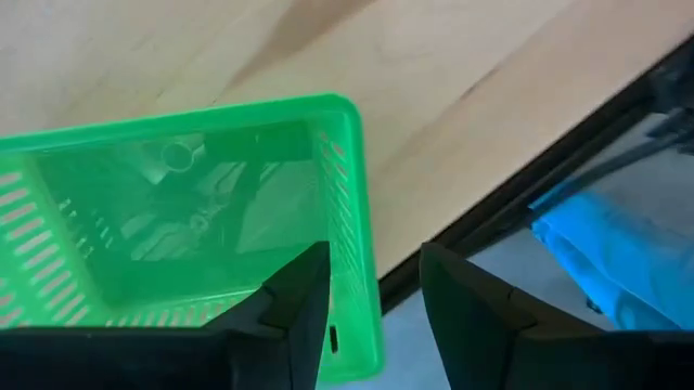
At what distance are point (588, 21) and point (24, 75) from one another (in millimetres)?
240

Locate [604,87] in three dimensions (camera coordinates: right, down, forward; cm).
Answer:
(12.3, -5.4, 16.8)

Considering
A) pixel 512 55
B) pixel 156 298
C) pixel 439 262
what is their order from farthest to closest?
pixel 156 298
pixel 512 55
pixel 439 262

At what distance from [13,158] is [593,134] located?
0.880 feet

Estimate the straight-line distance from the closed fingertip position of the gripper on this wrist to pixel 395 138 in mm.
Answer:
75

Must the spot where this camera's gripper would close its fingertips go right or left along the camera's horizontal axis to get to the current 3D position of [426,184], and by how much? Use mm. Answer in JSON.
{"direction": "right", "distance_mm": 29}

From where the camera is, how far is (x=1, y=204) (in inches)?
5.60

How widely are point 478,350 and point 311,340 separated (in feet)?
0.114

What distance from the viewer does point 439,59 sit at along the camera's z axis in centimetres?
15.5

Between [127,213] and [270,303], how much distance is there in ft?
0.437

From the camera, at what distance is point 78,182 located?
0.156 meters

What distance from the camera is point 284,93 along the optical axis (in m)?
0.153

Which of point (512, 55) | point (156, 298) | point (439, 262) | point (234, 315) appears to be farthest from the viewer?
point (156, 298)

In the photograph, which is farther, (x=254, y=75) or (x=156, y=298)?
(x=156, y=298)

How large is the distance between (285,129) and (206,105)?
35mm

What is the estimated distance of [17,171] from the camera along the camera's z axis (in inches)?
5.83

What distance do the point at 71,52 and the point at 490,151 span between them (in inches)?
7.42

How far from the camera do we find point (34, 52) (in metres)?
0.138

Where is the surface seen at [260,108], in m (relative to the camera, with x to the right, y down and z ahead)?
(-0.025, -0.025, 0.099)

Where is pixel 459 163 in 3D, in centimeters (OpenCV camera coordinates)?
(5.5, -1.8, 17.6)

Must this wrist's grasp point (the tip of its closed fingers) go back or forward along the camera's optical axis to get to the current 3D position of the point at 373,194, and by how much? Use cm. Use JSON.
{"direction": "forward", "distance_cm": 6.7}

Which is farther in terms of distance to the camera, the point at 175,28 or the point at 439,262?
the point at 175,28

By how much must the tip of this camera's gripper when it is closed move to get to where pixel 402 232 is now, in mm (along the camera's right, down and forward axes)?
(18, -1, 78)

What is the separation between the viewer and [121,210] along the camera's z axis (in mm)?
163

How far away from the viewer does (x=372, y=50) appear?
15.1 cm

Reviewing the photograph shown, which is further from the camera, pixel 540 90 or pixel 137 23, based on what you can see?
pixel 540 90

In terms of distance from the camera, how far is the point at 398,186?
0.177 metres
